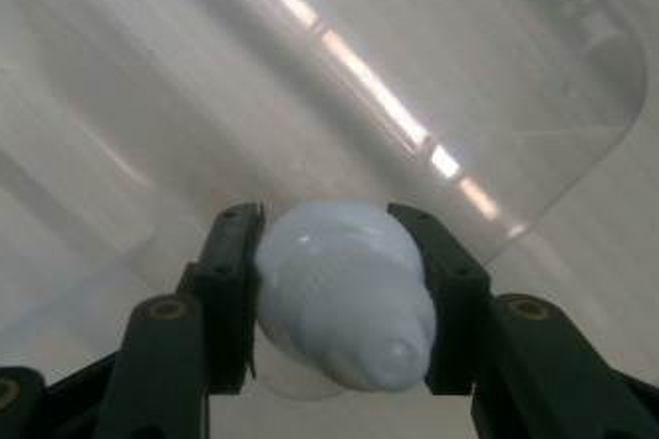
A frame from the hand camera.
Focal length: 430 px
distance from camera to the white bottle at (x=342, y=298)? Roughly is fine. The camera is 6cm from the white bottle at (x=342, y=298).
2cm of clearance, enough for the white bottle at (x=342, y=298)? no
